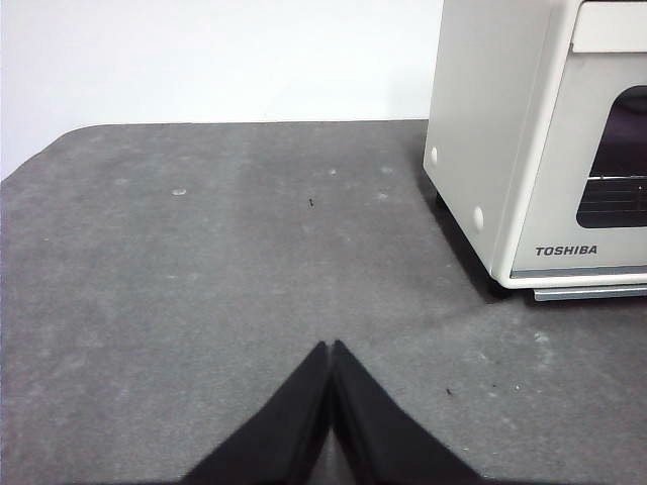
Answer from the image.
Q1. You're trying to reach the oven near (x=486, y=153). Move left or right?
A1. Right.

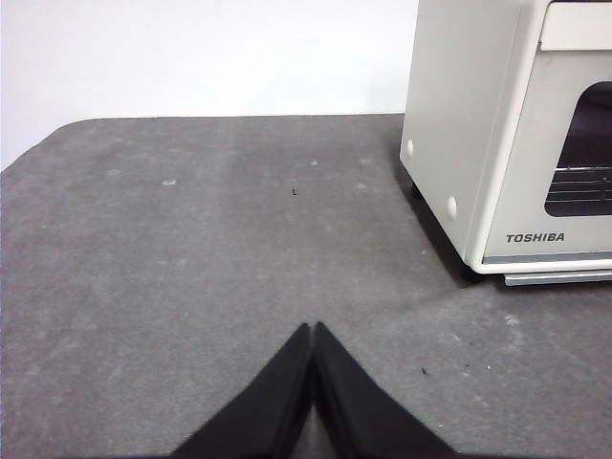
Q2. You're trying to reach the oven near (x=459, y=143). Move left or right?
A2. Right.

